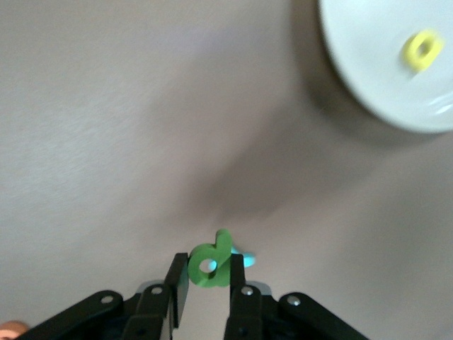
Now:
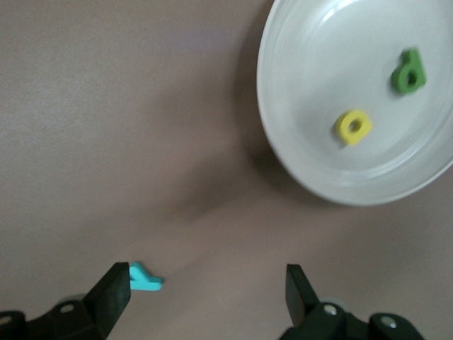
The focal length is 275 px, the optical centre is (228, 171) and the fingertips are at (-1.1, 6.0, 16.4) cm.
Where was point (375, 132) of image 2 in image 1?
[446, 51]
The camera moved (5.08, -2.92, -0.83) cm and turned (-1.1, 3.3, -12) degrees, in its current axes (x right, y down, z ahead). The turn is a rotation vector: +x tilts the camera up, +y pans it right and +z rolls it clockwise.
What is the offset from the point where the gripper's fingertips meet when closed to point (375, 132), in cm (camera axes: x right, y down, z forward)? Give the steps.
Match in image 1: (446, 51)
Lens distortion: small
Corrected for the turn = (446, 51) rotated by (1.1, -3.3, 12) degrees = (442, 95)
Shift in x = 442 − 375 = 67 px
Pixels from centre = 442 − 228 = 214 px
Depth = (focal length × move right − pixels from centre × move ahead) ÷ shift = (275 × 5.08 − 214 × (-0.83)) ÷ 67 = (1397 − (-177.62)) ÷ 67 = 1574.62 ÷ 67 = 23.5 cm
Right of the camera ≈ 12.7 cm
Down from the camera ≈ -3.4 cm
Offset = (right, down, depth) − fingertips = (12.7, -3.4, 23.5) − (-1.1, 6.0, 16.4) = (13.8, -9.4, 7.1) cm
Is that point where the fingertips would close? no
